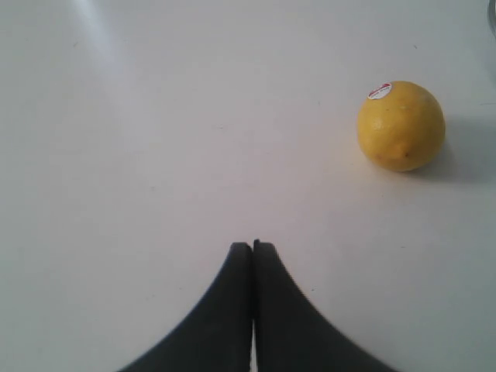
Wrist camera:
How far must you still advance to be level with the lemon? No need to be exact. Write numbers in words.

thirteen centimetres

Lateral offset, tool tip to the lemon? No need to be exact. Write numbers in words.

right: nine centimetres

